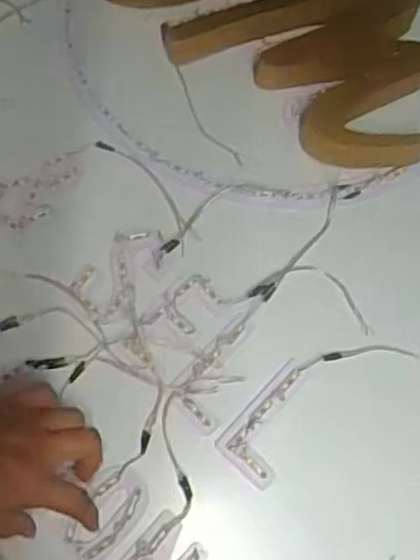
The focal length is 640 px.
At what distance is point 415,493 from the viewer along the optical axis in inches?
23.44

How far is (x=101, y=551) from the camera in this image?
541mm

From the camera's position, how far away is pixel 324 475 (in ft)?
1.919

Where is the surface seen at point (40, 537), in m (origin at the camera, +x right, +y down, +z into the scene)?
(-0.142, 0.216, 0.536)

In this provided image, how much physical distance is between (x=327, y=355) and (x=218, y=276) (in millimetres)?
127

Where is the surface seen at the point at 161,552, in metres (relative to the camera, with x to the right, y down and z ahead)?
(-0.041, 0.229, 0.546)

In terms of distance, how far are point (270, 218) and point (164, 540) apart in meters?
0.318

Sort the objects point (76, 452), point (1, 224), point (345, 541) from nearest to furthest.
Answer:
point (76, 452) → point (345, 541) → point (1, 224)

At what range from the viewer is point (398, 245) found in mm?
657

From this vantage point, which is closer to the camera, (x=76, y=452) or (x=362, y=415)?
(x=76, y=452)

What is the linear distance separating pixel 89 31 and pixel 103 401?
0.409 meters

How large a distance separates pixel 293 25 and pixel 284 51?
49 mm

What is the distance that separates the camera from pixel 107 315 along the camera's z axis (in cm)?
60.8

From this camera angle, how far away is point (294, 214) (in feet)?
2.156

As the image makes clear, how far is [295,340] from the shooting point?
61.6cm

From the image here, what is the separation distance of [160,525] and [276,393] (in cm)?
15.5

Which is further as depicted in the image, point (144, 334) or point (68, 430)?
point (144, 334)

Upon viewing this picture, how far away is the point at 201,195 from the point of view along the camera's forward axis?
0.654 meters

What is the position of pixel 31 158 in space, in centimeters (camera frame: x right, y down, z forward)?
(-18.5, -12.6, 64.8)

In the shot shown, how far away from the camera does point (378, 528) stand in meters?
0.579

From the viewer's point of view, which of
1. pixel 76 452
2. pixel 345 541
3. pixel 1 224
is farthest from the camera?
pixel 1 224

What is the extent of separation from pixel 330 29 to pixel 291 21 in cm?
4.4

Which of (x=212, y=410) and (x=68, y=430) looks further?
(x=212, y=410)
